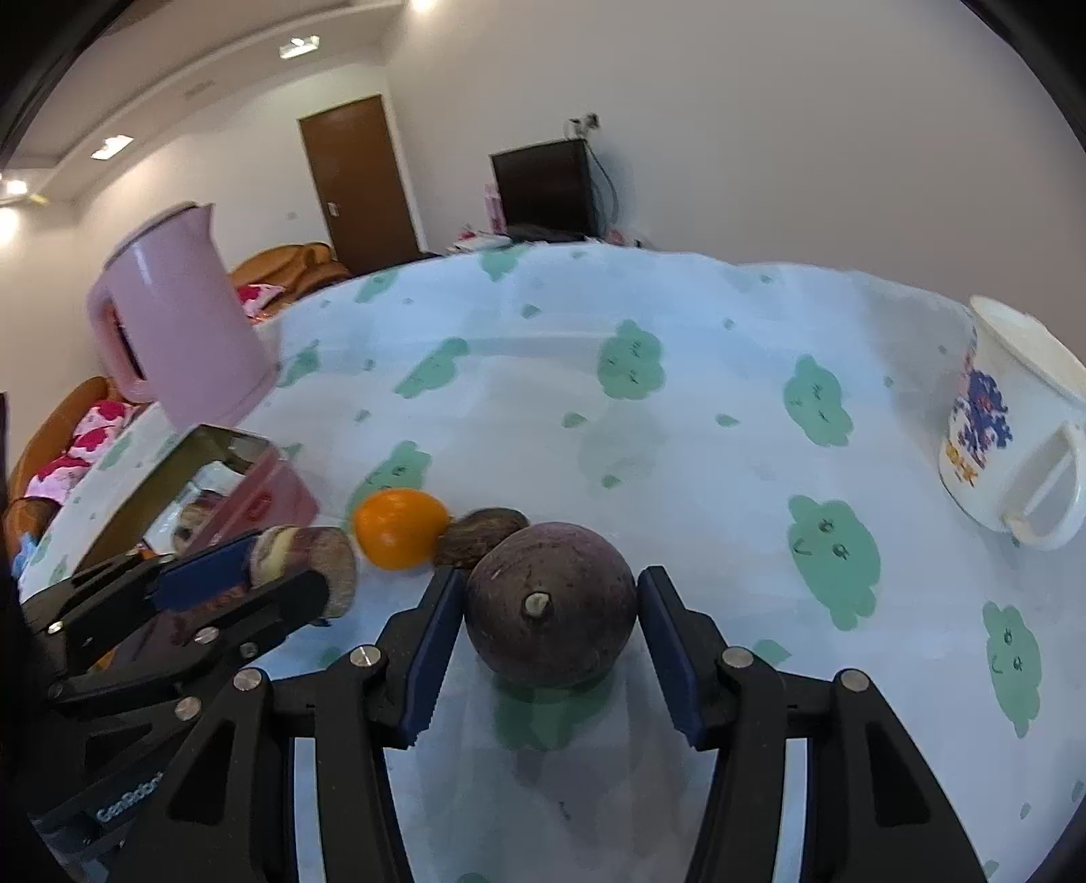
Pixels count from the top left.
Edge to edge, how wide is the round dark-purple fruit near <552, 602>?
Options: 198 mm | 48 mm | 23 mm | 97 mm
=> 48 mm
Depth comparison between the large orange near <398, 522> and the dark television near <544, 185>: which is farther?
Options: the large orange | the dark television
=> the dark television
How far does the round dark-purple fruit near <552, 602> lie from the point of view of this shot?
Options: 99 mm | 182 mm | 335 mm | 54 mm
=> 99 mm
